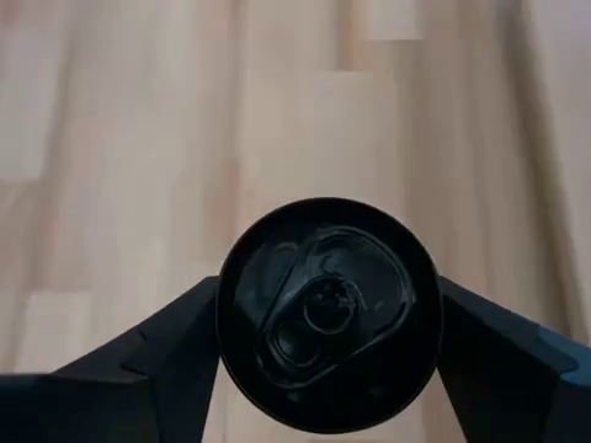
<question>What's the depth to point (500, 171) in inches?</question>
<answer>10.4 inches, roughly.</answer>
<question>Is point (526, 395) further back in the scene than point (331, 164)?</question>
<answer>nope</answer>
<question>What is the direct line distance between point (568, 186) and point (331, 164) in inches?</question>
<answer>They're about 5.3 inches apart.</answer>
<question>If I'm looking through this camera, how far away is point (166, 148) in inches?</question>
<answer>About 10.9 inches from the camera.</answer>
<question>I'd like the distance from the camera to point (267, 53). [inches]</question>
<answer>Somewhere near 11.6 inches.</answer>
